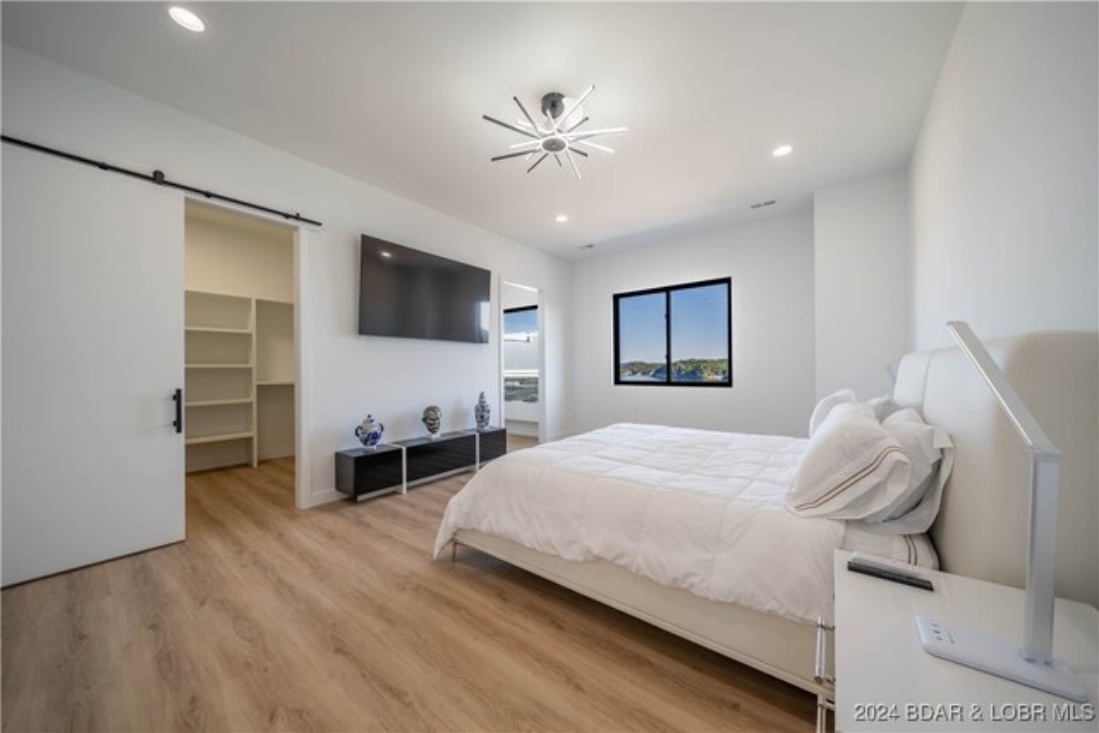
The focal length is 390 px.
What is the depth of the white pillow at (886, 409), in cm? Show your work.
Opposite edges: (872, 413), (893, 398)
Real size ~ 13.5 cm
Size in the image = sqrt((893 - 872)**2 + (413 - 398)**2) = 26 px
Distance from the camera = focal length * real size / size in the image = 390 * 13.5 / 26 = 202.5 cm
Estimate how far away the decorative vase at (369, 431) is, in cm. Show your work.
Opposite edges: (380, 421), (360, 444)
Real size ~ 27.5 cm
Size in the image = sqrt((380 - 360)**2 + (444 - 421)**2) = 30 px
Distance from the camera = focal length * real size / size in the image = 390 * 27.5 / 30 = 357.5 cm
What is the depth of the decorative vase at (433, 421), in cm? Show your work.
Opposite edges: (433, 404), (431, 438)
Real size ~ 35.0 cm
Size in the image = sqrt((433 - 431)**2 + (438 - 404)**2) = 34 px
Distance from the camera = focal length * real size / size in the image = 390 * 35.0 / 34 = 401.5 cm
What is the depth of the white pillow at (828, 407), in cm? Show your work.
Opposite edges: (808, 431), (856, 394)
Real size ~ 36.7 cm
Size in the image = sqrt((856 - 808)**2 + (431 - 394)**2) = 61 px
Distance from the camera = focal length * real size / size in the image = 390 * 36.7 / 61 = 234.6 cm
